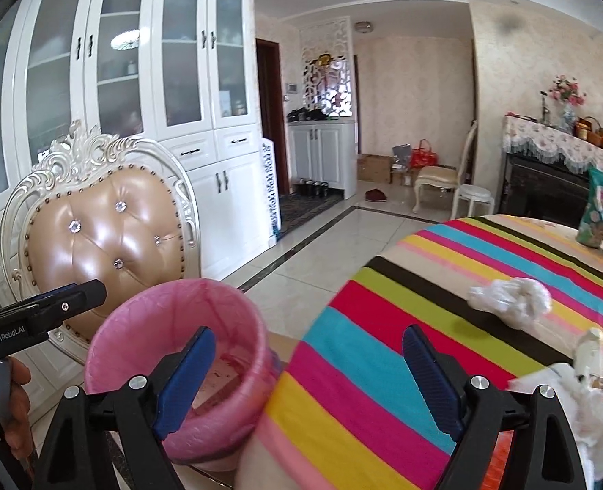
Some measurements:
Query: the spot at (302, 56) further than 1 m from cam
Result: yes
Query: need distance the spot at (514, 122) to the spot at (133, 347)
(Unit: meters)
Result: That's roughly 2.60 m.
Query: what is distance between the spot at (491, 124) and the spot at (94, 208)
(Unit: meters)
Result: Around 2.86 m, point to point.
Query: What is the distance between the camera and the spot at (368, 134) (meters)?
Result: Looks like 3.93 m.
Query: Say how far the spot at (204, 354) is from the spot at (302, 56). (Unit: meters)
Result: Looks like 3.85 m.
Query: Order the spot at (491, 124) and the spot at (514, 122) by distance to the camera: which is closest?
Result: It looks like the spot at (514, 122) is nearer.
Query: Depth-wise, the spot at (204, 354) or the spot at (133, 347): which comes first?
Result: The spot at (204, 354).
